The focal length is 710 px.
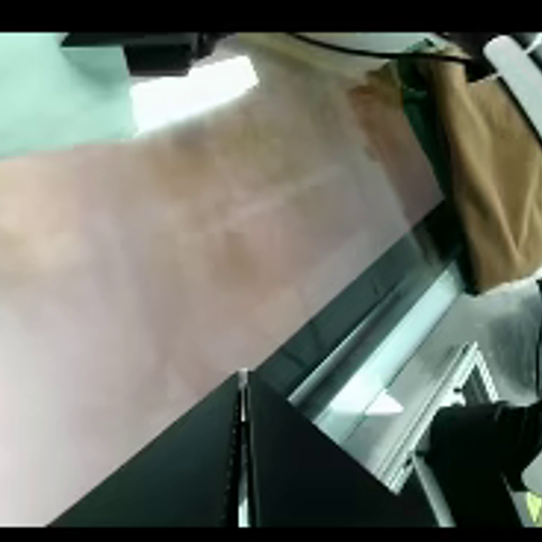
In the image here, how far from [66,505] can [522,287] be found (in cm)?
88.0

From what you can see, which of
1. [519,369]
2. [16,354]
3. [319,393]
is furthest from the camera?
[519,369]

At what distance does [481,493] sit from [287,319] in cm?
27.1

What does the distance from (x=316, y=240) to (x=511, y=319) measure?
0.47 m

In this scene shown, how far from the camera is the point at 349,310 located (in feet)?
2.46

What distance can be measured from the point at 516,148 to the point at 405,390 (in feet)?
1.26

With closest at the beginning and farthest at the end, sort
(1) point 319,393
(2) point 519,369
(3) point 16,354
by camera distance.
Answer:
(3) point 16,354
(1) point 319,393
(2) point 519,369

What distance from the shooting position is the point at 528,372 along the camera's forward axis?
107.9 cm

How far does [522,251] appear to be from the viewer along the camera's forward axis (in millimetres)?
957

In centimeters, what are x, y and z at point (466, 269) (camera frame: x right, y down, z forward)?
(26.3, -0.2, 96.5)

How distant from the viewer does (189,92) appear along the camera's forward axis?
610mm

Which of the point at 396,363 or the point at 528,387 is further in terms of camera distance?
the point at 528,387

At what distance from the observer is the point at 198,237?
0.59 metres

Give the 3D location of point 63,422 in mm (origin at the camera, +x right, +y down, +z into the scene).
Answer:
(-133, 98, 446)

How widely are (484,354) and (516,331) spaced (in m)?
0.14

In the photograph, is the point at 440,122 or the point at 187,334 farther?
the point at 440,122

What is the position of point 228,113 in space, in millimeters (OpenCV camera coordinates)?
(-39, -144, 647)

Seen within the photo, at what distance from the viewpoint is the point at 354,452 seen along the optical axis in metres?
0.67

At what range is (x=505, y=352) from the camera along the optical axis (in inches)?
40.20

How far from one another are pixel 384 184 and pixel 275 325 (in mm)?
295

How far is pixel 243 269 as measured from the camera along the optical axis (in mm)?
625

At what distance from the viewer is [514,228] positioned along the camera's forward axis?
3.113 feet
